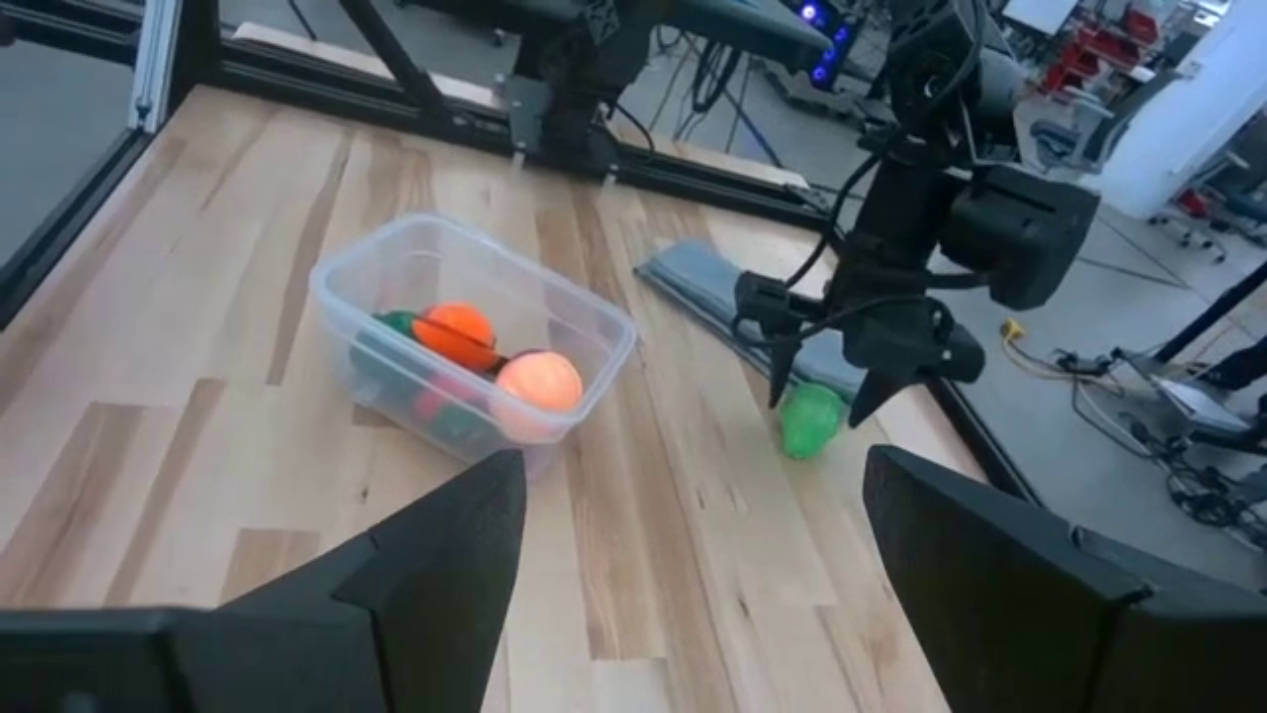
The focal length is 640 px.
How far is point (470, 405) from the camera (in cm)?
35.2
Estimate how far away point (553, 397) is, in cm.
35.9
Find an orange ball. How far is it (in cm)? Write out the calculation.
Location: (450, 327)
Edges: (422, 313), (494, 350)
Span in pixels = √((494 - 422)² + (350 - 313)²) = 81 px
Real span ≈ 4.7 cm
Distance from the camera = focal length · real span / span in pixels = 640 · 4.7 / 81 = 37.1 cm
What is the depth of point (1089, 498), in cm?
229.9
